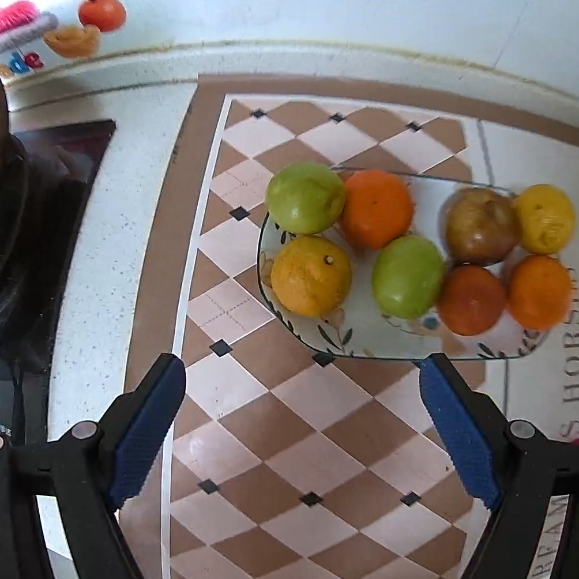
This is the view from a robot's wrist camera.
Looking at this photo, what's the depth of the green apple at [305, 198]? 23.6 centimetres
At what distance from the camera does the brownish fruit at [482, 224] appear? 24.3 centimetres
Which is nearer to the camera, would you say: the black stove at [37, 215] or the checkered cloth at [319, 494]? the checkered cloth
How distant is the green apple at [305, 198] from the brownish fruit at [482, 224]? 13.6 centimetres
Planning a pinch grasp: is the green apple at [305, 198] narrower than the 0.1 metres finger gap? yes
